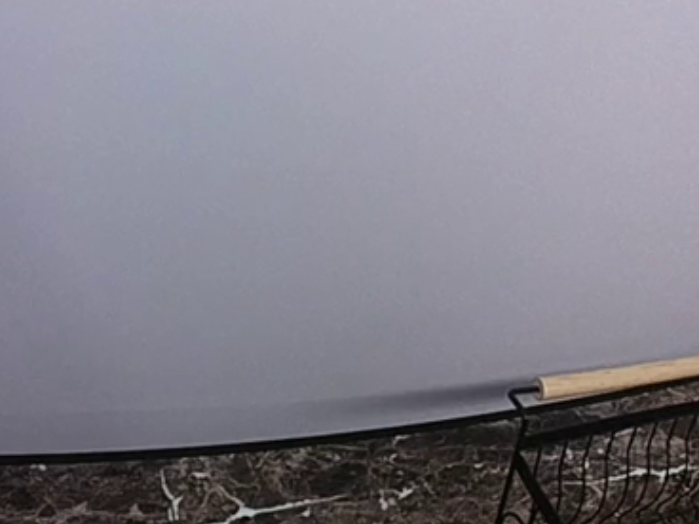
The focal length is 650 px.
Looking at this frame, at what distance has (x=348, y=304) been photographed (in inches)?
26.01

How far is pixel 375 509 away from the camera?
60.3 centimetres

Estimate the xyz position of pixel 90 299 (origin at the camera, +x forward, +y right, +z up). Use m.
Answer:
(0.571, -0.240, -0.035)

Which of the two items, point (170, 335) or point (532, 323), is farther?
point (532, 323)

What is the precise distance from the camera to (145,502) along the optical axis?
571mm

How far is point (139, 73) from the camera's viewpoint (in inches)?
19.68

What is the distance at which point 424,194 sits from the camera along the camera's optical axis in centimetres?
63.2

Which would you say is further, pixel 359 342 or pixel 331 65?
pixel 359 342

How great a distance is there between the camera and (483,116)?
61.3 centimetres

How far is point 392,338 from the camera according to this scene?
69.6cm

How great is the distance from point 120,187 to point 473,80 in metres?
0.338

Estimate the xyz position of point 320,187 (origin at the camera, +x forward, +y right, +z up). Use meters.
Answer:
(0.594, -0.027, 0.069)

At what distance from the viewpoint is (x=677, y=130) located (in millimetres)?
697

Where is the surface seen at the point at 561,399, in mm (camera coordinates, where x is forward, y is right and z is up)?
(485, 166, -107)

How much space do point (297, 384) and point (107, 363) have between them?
0.659 feet

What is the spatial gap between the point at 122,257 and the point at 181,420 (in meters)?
0.199

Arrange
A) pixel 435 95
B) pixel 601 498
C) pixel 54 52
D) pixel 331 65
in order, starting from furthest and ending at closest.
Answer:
pixel 601 498, pixel 435 95, pixel 331 65, pixel 54 52

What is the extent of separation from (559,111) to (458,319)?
0.251 metres

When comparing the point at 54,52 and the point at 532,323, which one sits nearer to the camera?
the point at 54,52

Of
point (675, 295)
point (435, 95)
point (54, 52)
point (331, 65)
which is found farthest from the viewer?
point (675, 295)

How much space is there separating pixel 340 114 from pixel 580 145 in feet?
0.890

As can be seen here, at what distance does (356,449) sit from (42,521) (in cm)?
33.2

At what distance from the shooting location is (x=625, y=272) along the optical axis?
767 millimetres
